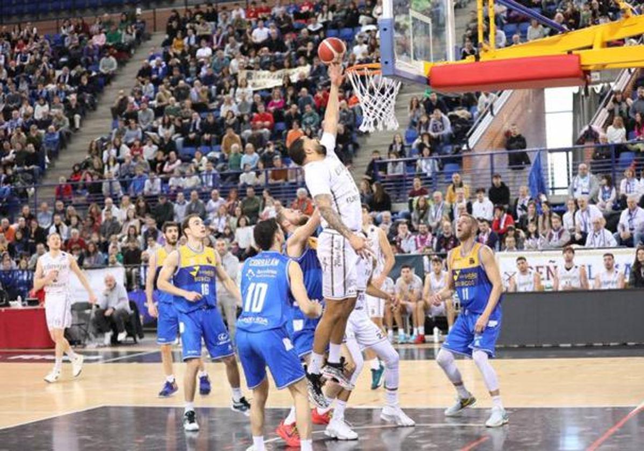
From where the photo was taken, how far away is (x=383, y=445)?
982cm

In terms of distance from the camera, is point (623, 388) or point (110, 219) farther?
point (110, 219)

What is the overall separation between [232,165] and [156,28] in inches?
511

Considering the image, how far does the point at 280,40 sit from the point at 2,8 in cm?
1499

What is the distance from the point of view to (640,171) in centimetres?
2148

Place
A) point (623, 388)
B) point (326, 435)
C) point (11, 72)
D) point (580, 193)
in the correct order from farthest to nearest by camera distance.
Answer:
point (11, 72) → point (580, 193) → point (623, 388) → point (326, 435)

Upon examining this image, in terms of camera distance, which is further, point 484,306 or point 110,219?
point 110,219

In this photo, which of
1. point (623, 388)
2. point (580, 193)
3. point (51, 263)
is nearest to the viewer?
point (623, 388)

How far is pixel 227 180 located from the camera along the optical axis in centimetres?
2684

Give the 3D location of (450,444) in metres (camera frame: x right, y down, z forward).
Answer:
(1.11, 1.89, 9.74)

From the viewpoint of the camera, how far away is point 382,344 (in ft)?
35.9

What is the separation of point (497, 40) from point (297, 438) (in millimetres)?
13344

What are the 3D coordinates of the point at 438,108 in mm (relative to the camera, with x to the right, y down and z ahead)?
(2585, -2585, 24984)

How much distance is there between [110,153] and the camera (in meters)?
29.2

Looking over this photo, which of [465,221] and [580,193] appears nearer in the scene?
[465,221]

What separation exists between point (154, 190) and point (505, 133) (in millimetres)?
8553

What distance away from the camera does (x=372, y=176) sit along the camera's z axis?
24125 millimetres

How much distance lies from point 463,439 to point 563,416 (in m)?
1.54

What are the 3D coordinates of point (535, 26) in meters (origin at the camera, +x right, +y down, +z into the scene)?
(4.67, -4.36, 24.67)

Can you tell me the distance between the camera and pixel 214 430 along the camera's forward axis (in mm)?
11125

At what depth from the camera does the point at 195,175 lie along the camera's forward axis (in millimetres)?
26281

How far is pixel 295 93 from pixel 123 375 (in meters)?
12.5

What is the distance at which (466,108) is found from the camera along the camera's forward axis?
25547 mm
